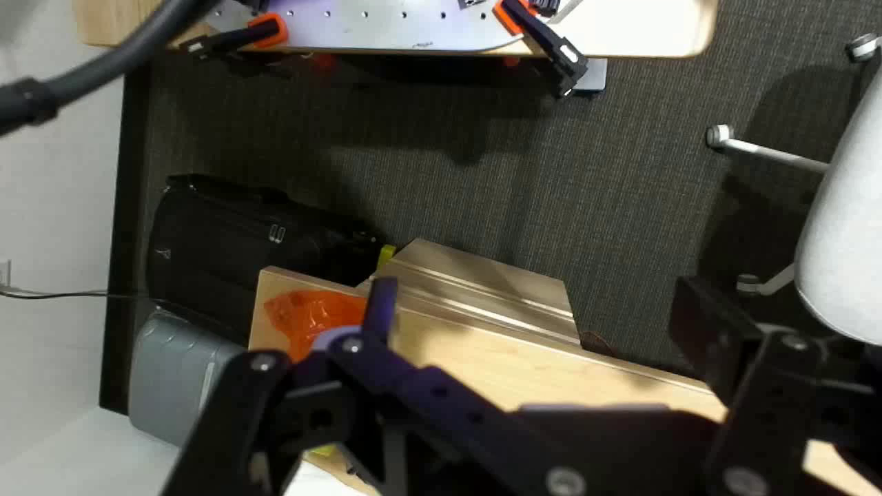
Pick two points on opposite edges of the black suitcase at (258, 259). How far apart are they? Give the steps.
Actual size ≈ 41.6 cm
Endpoints: (232, 340), (281, 191)
Size in pixels = √((281 − 232)² + (340 − 191)²) = 157 px
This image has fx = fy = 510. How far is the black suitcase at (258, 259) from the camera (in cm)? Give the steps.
Depth = focal length × actual size / size in pixels = 510 × 41.6 / 157 = 135.1 cm
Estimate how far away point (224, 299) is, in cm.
125.7
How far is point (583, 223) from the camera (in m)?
1.33
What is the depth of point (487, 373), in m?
0.60
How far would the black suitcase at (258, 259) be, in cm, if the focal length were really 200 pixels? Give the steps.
Depth = focal length × actual size / size in pixels = 200 × 41.6 / 157 = 53.0 cm
